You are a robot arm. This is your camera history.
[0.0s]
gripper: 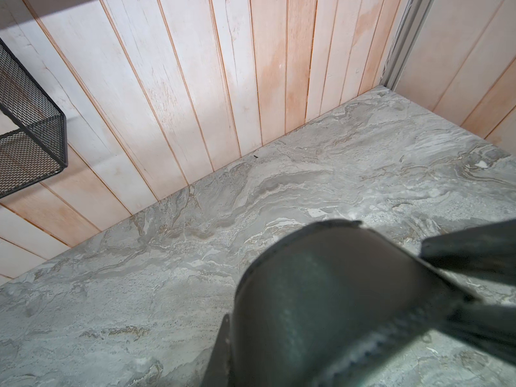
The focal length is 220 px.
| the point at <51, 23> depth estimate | 23.7cm |
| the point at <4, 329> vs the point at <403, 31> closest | The point at <4, 329> |
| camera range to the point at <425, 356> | 31.0cm |
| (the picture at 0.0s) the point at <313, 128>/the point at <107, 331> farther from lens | The point at <313, 128> |
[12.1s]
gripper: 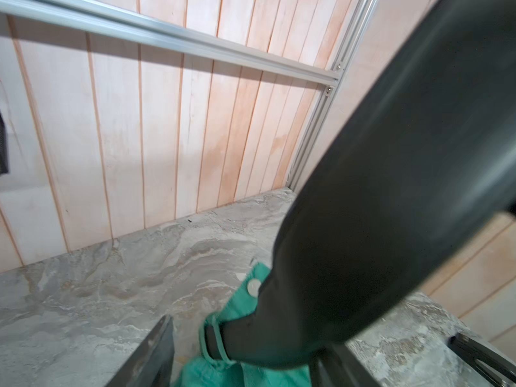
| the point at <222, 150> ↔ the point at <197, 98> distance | 13.7cm |
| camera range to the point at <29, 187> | 30.2cm |
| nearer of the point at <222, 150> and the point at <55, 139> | The point at <55, 139> |
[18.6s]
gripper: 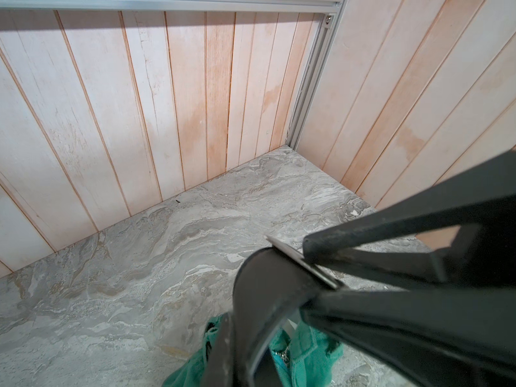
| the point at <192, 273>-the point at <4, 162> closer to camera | The point at <4, 162> |
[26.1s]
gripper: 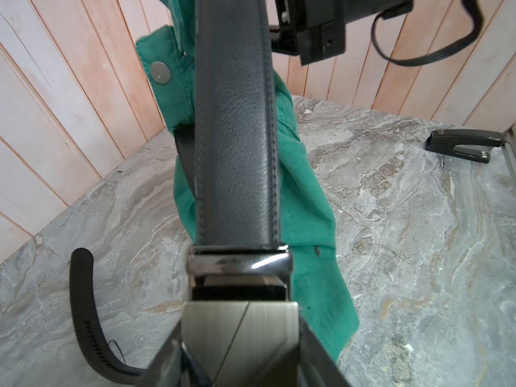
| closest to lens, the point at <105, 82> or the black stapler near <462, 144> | The point at <105, 82> |
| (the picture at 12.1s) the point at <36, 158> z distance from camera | 29.3cm |
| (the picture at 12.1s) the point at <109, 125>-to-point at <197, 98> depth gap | 8.7cm |
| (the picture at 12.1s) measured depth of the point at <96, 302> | 33.3cm |
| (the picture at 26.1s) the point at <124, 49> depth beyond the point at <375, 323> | 12.9cm |
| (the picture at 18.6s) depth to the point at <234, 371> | 6.7cm |
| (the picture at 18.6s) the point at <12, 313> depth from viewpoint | 30.5cm |
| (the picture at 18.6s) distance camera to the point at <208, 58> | 40.2cm |
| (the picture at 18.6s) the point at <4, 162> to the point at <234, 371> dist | 40.9cm |
